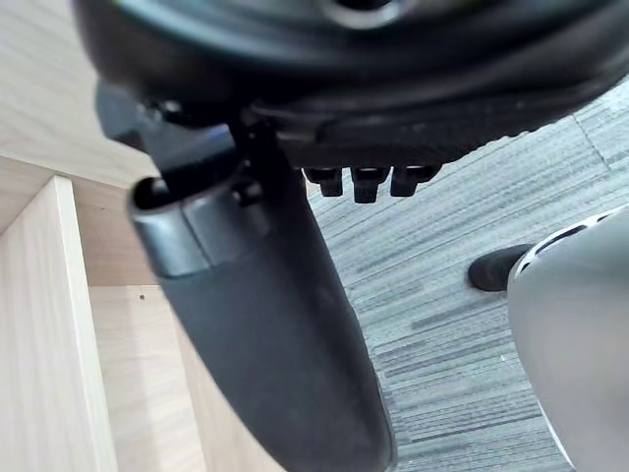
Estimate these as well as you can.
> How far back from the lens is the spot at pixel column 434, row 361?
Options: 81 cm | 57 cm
57 cm
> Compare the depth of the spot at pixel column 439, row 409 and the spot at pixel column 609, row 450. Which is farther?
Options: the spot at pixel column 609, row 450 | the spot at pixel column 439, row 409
the spot at pixel column 439, row 409
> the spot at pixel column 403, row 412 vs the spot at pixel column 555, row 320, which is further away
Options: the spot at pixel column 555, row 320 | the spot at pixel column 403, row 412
the spot at pixel column 403, row 412
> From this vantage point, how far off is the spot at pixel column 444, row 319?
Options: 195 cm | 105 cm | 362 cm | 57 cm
57 cm
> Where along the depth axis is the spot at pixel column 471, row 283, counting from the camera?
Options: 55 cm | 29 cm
55 cm
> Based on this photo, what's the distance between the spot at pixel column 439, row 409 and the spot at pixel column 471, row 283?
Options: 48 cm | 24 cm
24 cm
